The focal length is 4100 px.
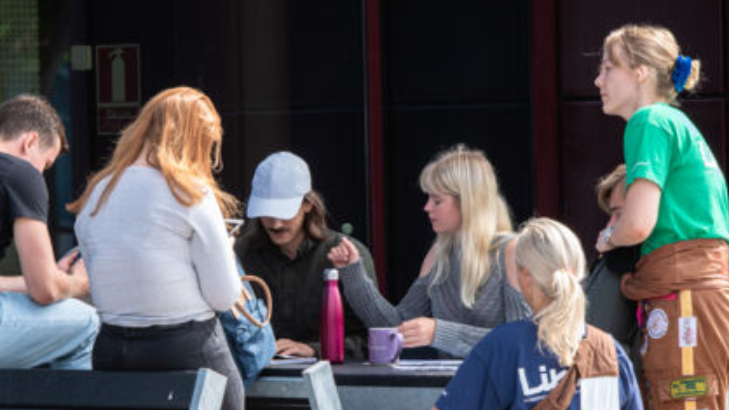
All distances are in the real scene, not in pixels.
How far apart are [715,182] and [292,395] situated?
1477 millimetres

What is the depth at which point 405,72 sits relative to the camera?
58.6ft

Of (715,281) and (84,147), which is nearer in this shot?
(715,281)

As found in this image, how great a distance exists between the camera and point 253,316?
1138cm

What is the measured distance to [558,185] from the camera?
1759 cm

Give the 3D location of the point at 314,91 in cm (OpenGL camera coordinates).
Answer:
(-21, 49, -1762)

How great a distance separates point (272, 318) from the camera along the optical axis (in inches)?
551

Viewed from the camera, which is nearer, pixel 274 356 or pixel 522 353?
pixel 522 353

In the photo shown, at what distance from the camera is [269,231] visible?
14.0 m

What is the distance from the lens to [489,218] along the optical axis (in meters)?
13.6

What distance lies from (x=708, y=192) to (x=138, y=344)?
2.02 meters

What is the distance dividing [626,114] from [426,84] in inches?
222

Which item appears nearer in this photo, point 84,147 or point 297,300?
point 297,300

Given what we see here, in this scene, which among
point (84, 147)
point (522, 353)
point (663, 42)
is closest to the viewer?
point (522, 353)

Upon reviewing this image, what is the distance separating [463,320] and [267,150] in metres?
4.15

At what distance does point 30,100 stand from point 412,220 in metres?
5.86

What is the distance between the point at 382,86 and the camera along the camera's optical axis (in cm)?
1780

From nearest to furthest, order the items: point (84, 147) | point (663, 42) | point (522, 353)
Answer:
point (522, 353) → point (663, 42) → point (84, 147)

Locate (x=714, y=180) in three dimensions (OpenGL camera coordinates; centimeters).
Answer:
(101, 7, -1191)

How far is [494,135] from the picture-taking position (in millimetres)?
17695

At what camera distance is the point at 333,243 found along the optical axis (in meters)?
14.1

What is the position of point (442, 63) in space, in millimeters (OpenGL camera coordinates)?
(336, 611, -17787)

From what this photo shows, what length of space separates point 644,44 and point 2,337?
219cm
